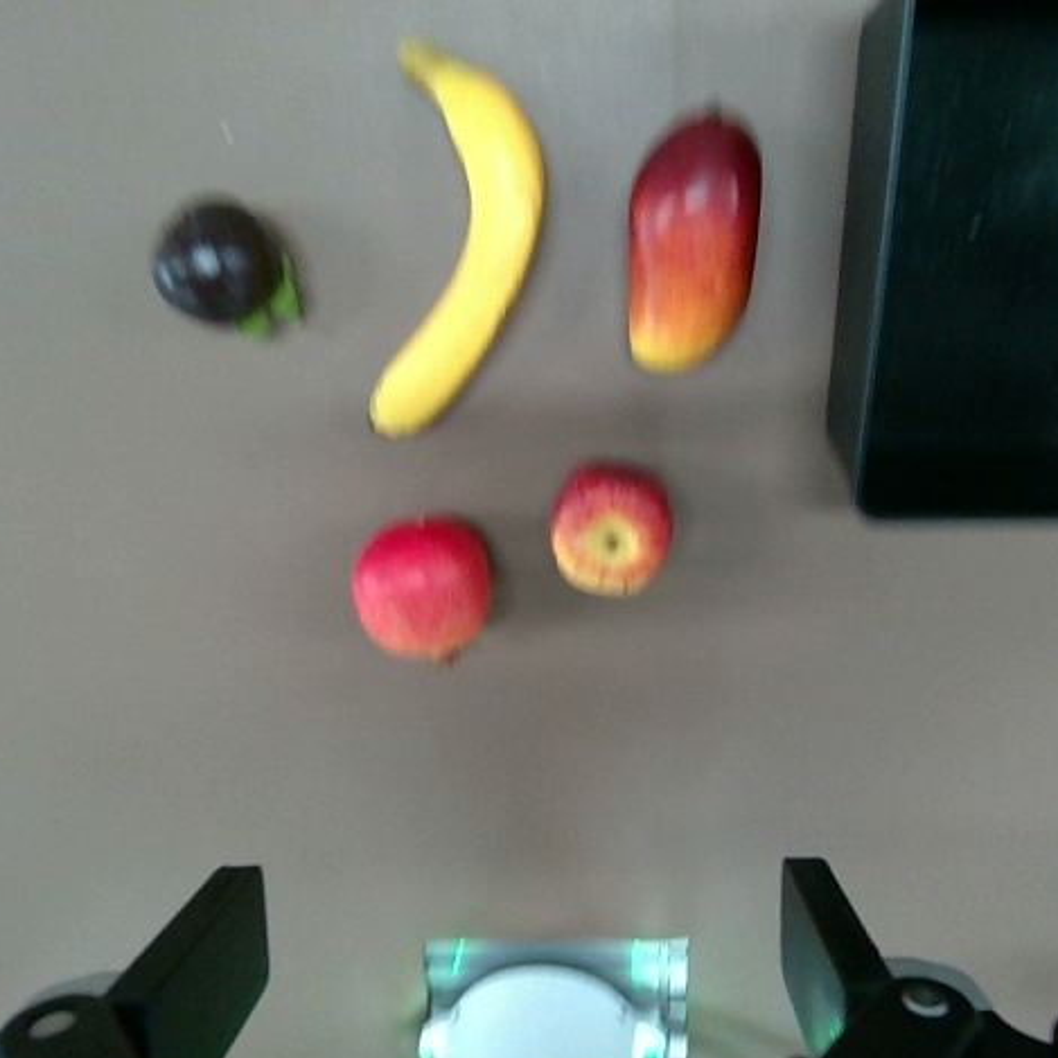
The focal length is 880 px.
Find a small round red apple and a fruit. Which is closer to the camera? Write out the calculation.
Small round red apple: pixel (425, 569), depth ≈ 46.6 cm
Fruit: pixel (695, 201), depth ≈ 39.7 cm
Depths: 39.7 < 46.6
Closer: fruit
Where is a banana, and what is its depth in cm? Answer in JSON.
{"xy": [490, 129], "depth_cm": 41.4}
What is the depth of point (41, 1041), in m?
0.100
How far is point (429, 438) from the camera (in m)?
0.501
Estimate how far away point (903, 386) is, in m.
0.484
